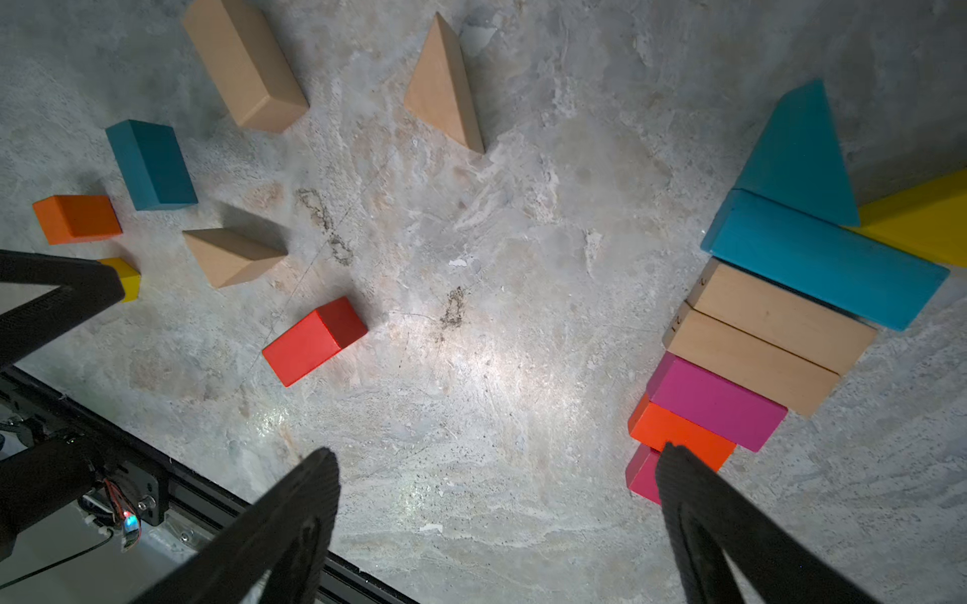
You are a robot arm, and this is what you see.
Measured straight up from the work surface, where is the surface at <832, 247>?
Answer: 0.8in.
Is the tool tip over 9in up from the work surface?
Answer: No.
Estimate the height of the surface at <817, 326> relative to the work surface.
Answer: 0.7in.
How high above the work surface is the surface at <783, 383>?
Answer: 0.6in.
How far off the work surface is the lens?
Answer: 8.0in.
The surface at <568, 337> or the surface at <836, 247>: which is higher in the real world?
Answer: The surface at <836, 247>.
